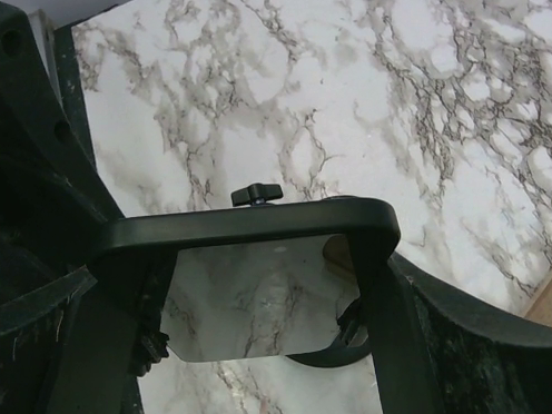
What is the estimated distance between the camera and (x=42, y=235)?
175 mm

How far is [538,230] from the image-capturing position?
13.16 inches

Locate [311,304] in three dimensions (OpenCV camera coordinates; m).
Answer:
(0.010, 0.029, 0.131)

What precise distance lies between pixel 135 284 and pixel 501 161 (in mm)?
339

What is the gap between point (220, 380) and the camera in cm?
33.8

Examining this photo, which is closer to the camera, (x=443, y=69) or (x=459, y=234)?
(x=459, y=234)

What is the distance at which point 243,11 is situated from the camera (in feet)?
1.553

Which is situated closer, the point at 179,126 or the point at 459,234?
the point at 459,234

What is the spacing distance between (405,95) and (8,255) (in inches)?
13.96

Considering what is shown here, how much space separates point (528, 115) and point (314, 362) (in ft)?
0.892

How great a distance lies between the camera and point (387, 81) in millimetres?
407

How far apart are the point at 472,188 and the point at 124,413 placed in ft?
1.086

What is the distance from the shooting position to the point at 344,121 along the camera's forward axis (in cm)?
40.0

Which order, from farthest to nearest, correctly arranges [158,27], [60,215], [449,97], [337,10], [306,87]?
[158,27] > [337,10] > [306,87] > [449,97] > [60,215]

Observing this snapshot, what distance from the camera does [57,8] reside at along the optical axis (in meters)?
0.539

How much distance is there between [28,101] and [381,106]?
32.1cm

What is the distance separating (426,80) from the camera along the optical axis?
0.400 m

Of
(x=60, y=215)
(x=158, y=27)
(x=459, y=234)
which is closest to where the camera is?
(x=60, y=215)

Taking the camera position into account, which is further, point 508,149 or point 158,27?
point 158,27

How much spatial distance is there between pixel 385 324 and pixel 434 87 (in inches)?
13.19

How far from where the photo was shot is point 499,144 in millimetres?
365

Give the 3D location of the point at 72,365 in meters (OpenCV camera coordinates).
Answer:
(-0.044, 0.034, 0.094)

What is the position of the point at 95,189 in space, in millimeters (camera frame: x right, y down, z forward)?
(-65, -6, 157)
